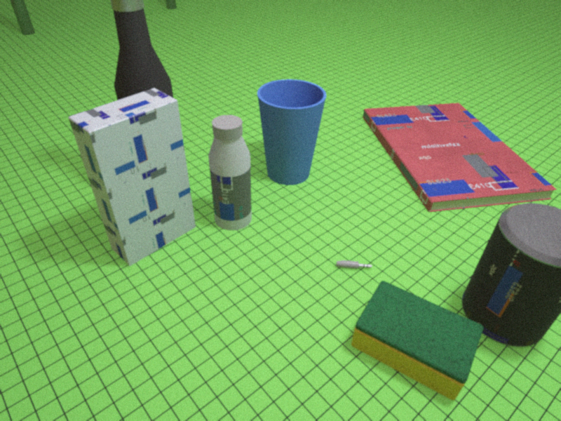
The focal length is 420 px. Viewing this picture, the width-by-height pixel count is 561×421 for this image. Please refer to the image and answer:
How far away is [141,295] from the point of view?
406mm

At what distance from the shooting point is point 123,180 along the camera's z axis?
37.8 centimetres

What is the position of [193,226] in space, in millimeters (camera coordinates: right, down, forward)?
(-100, 18, 477)

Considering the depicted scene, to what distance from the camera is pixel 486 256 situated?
14.00 inches

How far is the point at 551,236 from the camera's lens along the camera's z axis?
321 millimetres

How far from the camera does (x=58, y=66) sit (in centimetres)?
83.9

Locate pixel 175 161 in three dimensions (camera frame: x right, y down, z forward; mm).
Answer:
(-104, -48, 414)

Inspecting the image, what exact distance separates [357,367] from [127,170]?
0.265m

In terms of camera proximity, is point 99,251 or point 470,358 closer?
point 470,358

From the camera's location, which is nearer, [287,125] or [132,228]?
[132,228]

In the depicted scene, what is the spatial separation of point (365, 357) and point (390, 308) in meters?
0.048

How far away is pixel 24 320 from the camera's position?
381 mm

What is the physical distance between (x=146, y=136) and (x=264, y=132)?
17.4 cm

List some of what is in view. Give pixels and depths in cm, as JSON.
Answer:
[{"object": "bottle", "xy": [230, 174], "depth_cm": 42.9}, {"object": "plug", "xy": [351, 264], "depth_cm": 43.4}, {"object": "can", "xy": [518, 276], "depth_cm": 32.5}, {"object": "sponge", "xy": [418, 339], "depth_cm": 33.8}]

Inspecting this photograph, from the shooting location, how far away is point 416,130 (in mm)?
638

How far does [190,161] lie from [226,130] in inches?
7.74

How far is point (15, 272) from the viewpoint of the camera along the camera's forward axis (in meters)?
0.424
